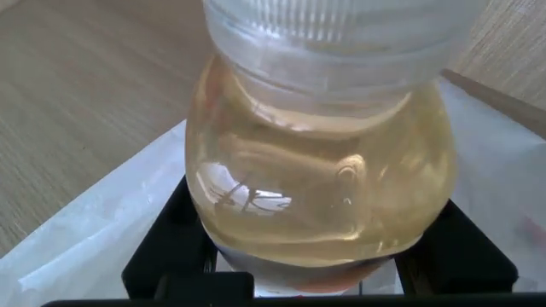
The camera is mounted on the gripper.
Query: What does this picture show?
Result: A clear bottle with a ribbed translucent cap and pale yellow liquid inside is seen up close between black gripper parts, with whitish translucent plastic or paper and a wood-grain surface behind it.
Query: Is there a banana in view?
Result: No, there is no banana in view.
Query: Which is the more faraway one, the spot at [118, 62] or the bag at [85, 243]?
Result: That would be the spot at [118, 62].
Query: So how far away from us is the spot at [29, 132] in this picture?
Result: It's 287 mm away.
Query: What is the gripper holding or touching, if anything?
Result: A clear bottle of pale yellow liquid
